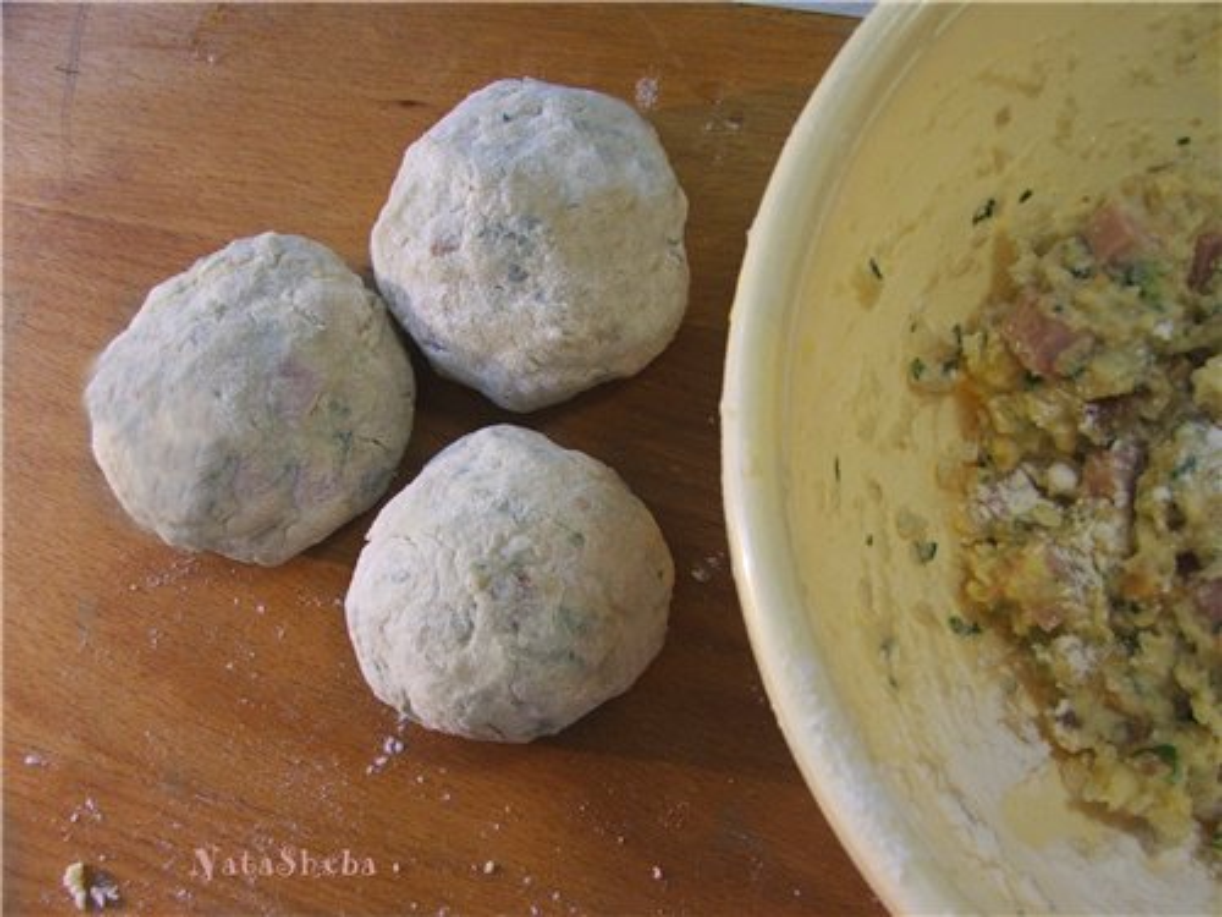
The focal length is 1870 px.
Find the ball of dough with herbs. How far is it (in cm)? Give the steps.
Position in the image: (252, 402)
Endpoints: (133, 517), (370, 292)
Size in the image = √((370 − 133)² + (517 − 292)²) = 327 px
True size ≈ 7.5 cm
Distance = focal length × true size ÷ size in the image = 1870 × 7.5 ÷ 327 = 42.9 cm
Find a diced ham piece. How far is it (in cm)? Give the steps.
Position in the image: (1037, 336)
Endpoints: (1013, 304), (1054, 372)
Size in the image = √((1054 − 1013)² + (372 − 304)²) = 79 px
True size ≈ 1.7 cm
Distance = focal length × true size ÷ size in the image = 1870 × 1.7 ÷ 79 = 40.2 cm
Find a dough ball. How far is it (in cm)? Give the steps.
Position in the image: (536, 243)
Endpoints: (529, 409), (543, 84)
Size in the image = √((543 − 529)² + (409 − 84)²) = 325 px
True size ≈ 7.5 cm
Distance = focal length × true size ÷ size in the image = 1870 × 7.5 ÷ 325 = 43.2 cm
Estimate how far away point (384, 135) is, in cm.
46.6
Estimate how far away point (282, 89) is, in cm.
47.0
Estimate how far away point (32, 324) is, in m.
0.47
